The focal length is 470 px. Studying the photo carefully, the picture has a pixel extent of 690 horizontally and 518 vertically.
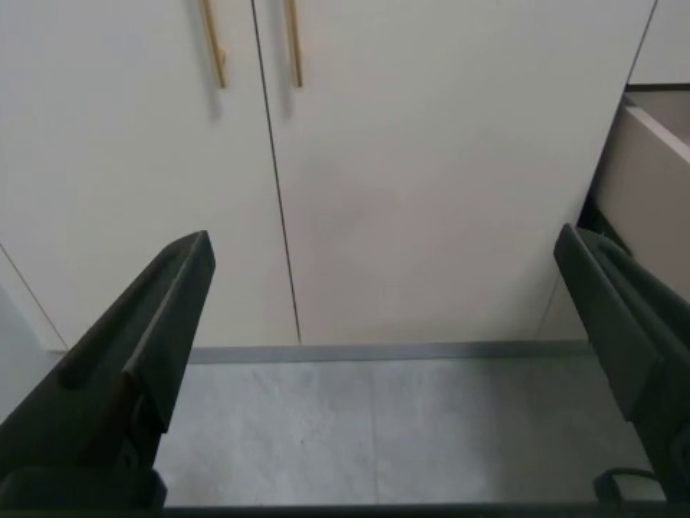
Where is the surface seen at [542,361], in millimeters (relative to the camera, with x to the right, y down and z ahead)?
(363, 189, 849)

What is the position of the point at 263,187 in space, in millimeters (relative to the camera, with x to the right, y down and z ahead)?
(-101, -88, 579)

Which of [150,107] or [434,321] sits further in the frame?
[434,321]

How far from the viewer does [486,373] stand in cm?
83.7

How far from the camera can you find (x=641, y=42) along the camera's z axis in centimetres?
47.7

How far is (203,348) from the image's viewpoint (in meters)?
0.839

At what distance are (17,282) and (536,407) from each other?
2.739ft

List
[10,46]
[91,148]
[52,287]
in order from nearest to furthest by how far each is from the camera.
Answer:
[10,46] < [91,148] < [52,287]

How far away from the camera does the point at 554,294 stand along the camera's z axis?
27.68 inches

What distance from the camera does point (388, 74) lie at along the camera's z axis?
0.492 metres

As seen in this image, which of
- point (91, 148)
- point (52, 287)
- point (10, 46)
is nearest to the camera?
point (10, 46)

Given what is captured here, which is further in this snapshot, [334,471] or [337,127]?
[334,471]

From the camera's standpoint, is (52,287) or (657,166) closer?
(657,166)

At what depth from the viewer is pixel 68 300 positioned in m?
0.697

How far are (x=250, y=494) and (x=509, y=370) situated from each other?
487mm

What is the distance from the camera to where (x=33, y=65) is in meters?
0.482

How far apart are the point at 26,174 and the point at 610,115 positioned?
690mm

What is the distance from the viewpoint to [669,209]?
0.474 meters

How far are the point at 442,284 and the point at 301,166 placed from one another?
0.908 ft

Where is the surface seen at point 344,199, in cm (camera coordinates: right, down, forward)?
(-0.2, -7.5, 59.0)

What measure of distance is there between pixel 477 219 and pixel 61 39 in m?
0.510

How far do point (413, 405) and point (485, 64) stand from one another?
21.69 inches

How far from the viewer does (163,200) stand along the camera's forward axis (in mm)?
587
